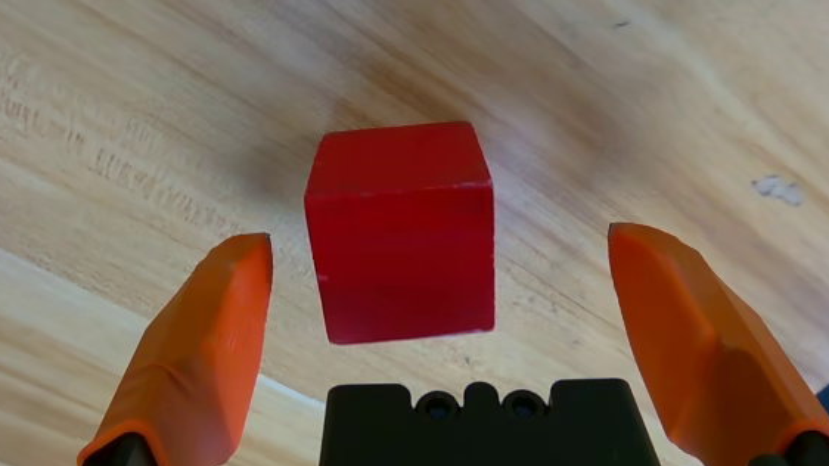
To grasp the red cube, the gripper must open about 3.9 centimeters.
